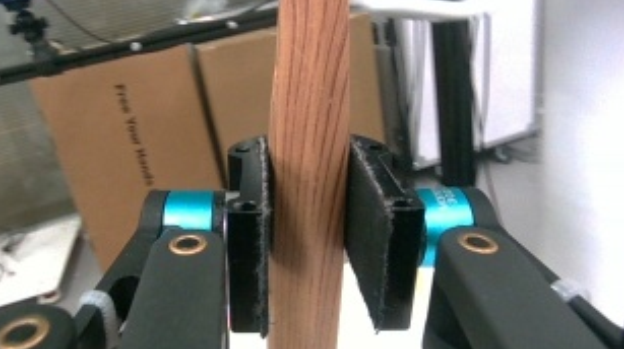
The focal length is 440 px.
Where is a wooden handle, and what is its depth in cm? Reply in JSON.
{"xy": [309, 122], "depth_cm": 9.1}
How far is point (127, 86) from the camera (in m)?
1.80
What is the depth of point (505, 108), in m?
2.23
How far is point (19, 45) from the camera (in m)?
2.33
